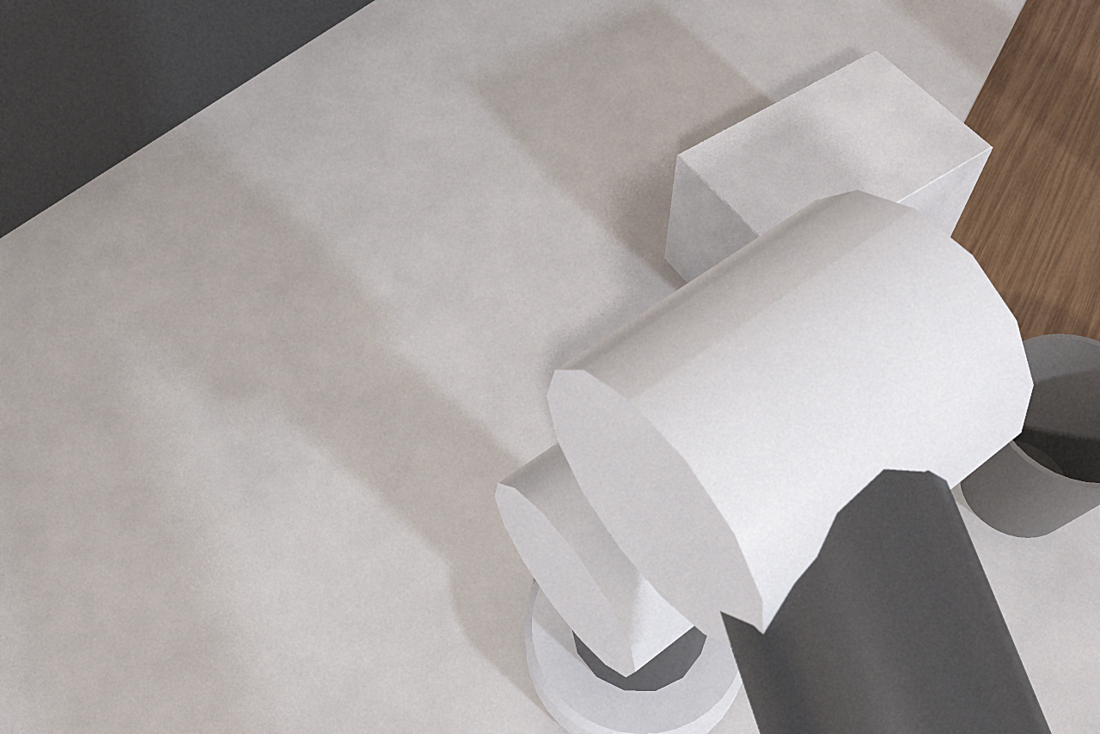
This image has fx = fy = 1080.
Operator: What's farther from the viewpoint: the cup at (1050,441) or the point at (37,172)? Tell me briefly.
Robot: That would be the point at (37,172).
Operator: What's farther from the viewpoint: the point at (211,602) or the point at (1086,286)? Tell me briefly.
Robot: That would be the point at (1086,286).
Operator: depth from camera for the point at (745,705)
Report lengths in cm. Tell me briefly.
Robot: The point at (745,705) sits about 55.9 centimetres away.
